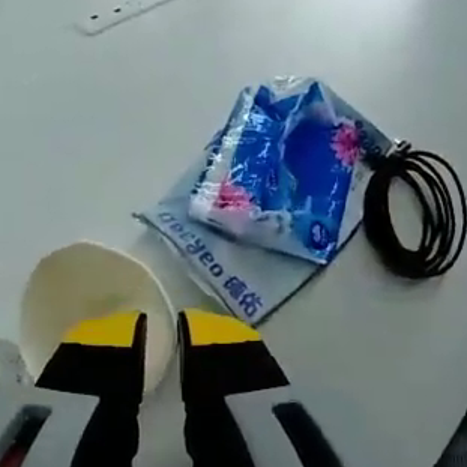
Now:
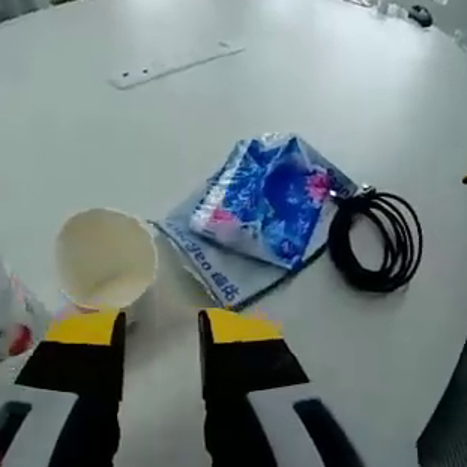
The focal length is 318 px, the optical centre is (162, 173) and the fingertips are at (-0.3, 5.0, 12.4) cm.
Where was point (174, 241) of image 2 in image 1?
[171, 240]
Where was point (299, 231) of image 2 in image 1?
[330, 209]
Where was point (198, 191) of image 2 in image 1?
[197, 162]
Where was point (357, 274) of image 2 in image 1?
[398, 257]
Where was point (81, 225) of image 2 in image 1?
[55, 263]
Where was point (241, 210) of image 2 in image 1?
[257, 189]
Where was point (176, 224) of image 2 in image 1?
[172, 212]
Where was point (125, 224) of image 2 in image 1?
[103, 256]
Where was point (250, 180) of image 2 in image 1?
[264, 144]
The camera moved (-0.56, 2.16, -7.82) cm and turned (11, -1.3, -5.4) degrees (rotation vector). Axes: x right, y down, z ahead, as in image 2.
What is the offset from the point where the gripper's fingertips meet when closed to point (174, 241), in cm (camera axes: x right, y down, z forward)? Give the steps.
Same point in image 1: (171, 240)
Lens distortion: small
Corrected for the turn = (171, 240) rotated by (-11, 1.3, 5.4) degrees = (169, 308)
Parallax in y = 308 - 241 = 67 px
Pixels from centre = 308 - 173 = 135 px
Depth = (focal length * move down - pixels from centre * move ahead) / parallax = (318 * 2.16 - 135 * (-7.82)) / 67 = (686.88 - (-1055.7)) / 67 = 1742.58 / 67 = 26.0 cm
Right of the camera = (x - centre x) * depth / focal length = (174 - 162) * 26.0 / 318 = 1.0 cm
Down from the camera = (y - centre y) * depth / focal length = (241 - 173) * 26.0 / 318 = 5.6 cm
Offset = (right, down, depth) - fingertips = (1.0, 5.6, 26.0) - (-0.3, 5.0, 12.4) = (1.3, 0.6, 13.6) cm
Is that point where the fingertips would close? no
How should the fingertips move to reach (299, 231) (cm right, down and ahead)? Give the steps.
Same point in image 1: (330, 209)
Lens distortion: significant, but it mostly cancels in the depth
Corrected for the turn = (330, 209) rotated by (-11, 1.3, 5.4) degrees = (340, 291)
Parallax in y = 291 - 231 = 60 px
Pixels from centre = 291 - 173 = 118 px
Depth = (focal length * move down - pixels from centre * move ahead) / parallax = (318 * 2.16 - 118 * (-7.82)) / 60 = (686.88 - (-922.76)) / 60 = 1609.64 / 60 = 26.8 cm
Right of the camera ≈ 12.5 cm
Down from the camera ≈ 5.4 cm
Offset = (right, down, depth) - fingertips = (12.5, 5.4, 26.8) - (-0.3, 5.0, 12.4) = (12.8, 0.4, 14.4) cm
Is that point where the fingertips would close? no
